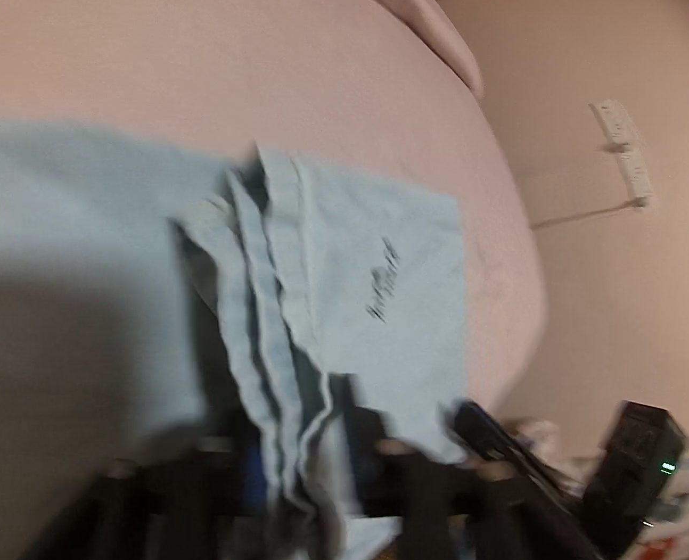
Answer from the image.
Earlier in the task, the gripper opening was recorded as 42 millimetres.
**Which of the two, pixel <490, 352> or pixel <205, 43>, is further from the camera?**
pixel <490, 352>

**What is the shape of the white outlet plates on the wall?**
Rectangular

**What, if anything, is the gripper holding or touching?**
The gripper is touching the gathered folds of a light blue fabric item.

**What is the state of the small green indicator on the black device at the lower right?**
Lit up

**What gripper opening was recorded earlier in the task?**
The recorded gripper opening was 42 millimetres.

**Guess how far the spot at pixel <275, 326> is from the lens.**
122mm

